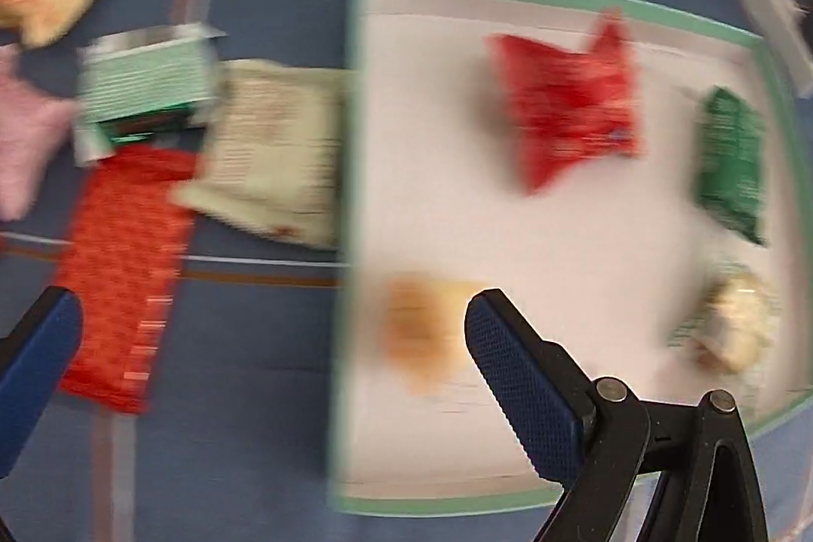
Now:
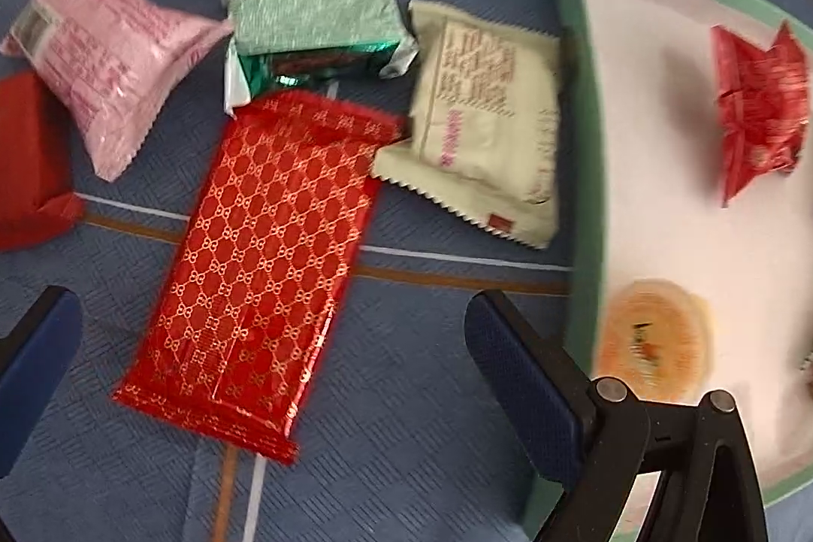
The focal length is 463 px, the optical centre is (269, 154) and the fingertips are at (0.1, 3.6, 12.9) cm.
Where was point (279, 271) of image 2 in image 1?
[123, 278]
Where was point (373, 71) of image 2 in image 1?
[188, 124]
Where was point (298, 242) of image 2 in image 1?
[134, 256]
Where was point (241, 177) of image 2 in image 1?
[97, 212]
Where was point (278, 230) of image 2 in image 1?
[121, 248]
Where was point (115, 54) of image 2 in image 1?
[9, 132]
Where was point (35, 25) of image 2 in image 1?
out of view
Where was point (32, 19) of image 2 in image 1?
out of view
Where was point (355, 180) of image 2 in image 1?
[172, 208]
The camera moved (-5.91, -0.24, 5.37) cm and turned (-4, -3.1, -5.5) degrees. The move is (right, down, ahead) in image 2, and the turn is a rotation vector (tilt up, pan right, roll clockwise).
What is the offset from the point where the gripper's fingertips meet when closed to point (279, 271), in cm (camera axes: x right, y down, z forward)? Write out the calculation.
Match in image 1: (123, 278)
Lens distortion: too large to triangulate
Depth by eye ≈ 13.6 cm
Right of the camera = (x - centre x) × depth / focal length = (279 - 269) × 13.6 / 463 = 0.3 cm
Down from the camera = (y - centre y) × depth / focal length = (271 - 154) × 13.6 / 463 = 3.4 cm
Offset = (right, down, depth) - fingertips = (0.3, 3.4, 13.6) - (0.1, 3.6, 12.9) = (0.2, -0.2, 0.7) cm
Is that point where the fingertips would close? maybe
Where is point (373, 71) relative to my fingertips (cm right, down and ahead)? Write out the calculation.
Match in image 1: (188, 124)
Lens distortion: small
With the camera's turn undone = (188, 124) rotated by (4, 3.1, 5.5) degrees = (218, 85)
Shift in x = 218 - 373 = -155 px
Pixels from centre = 218 - 269 = -51 px
Depth = (focal length × move right - pixels from centre × move ahead) / shift = (463 × (-5.91) - (-51) × 5.37) / (-155) = (-2736.33 - (-273.87)) / (-155) = -2462.46 / (-155) = 15.9 cm
Right of the camera = (x - centre x) × depth / focal length = (373 - 269) × 15.9 / 463 = 3.6 cm
Down from the camera = (y - centre y) × depth / focal length = (71 - 154) × 15.9 / 463 = -2.9 cm
Offset = (right, down, depth) - fingertips = (3.6, -2.9, 15.9) - (0.1, 3.6, 12.9) = (3.5, -6.5, 3.0) cm
Is that point where the fingertips would close? no
